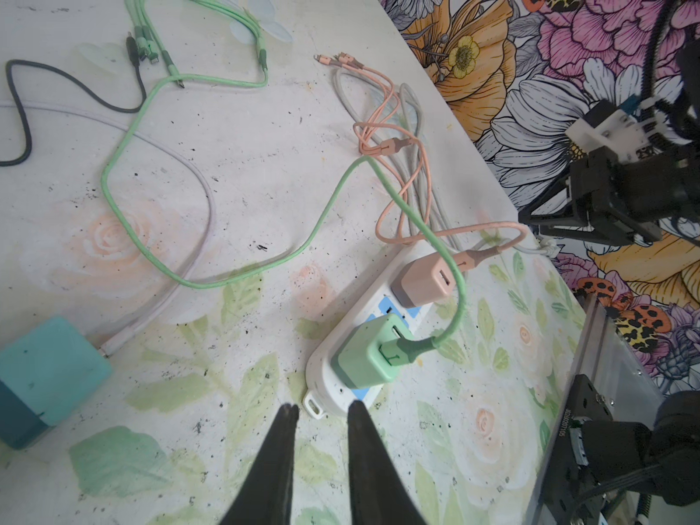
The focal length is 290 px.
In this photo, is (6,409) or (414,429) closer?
(6,409)

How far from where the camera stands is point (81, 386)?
0.14m

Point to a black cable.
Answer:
(18, 104)

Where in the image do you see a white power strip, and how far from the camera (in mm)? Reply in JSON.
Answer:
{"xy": [323, 377], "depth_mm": 210}

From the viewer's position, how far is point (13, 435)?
119mm

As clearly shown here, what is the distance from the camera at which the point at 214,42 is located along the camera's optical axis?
297mm

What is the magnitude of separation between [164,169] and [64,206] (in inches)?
2.72

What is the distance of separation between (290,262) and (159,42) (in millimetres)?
231

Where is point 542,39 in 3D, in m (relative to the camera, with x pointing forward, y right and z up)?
(0.508, 0.316, 0.346)

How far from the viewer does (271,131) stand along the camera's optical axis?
299 millimetres

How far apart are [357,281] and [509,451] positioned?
23.0 cm

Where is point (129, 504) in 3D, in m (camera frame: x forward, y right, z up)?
(0.152, -0.119, -0.122)

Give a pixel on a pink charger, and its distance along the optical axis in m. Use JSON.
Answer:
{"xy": [425, 282], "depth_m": 0.245}

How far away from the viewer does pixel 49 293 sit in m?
0.16

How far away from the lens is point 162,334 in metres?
0.19

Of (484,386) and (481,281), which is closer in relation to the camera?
(484,386)

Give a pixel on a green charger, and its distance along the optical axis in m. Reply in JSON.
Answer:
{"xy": [363, 354], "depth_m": 0.185}

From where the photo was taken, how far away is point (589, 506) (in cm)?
34.2

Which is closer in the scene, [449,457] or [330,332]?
[330,332]

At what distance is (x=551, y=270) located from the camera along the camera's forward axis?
54.2 cm

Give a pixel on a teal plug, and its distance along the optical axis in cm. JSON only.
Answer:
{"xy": [36, 377], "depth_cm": 12.8}

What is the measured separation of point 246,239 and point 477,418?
0.28 m
